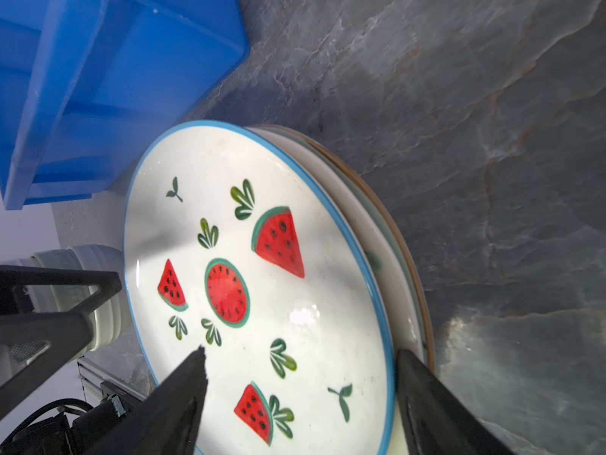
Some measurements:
[INFO] 3D dist the spot at column 463, row 35 to the watermelon-print plate at pixel column 248, row 256: 0.143 m
[INFO] nearer item, the spot at column 451, row 273 vs the spot at column 127, row 220: The spot at column 451, row 273
[INFO] distance the spot at column 534, row 317 to the spot at column 534, row 154: 0.061 m
[INFO] farther one between the spot at column 534, row 154 and the watermelon-print plate at pixel column 248, row 256: The watermelon-print plate at pixel column 248, row 256
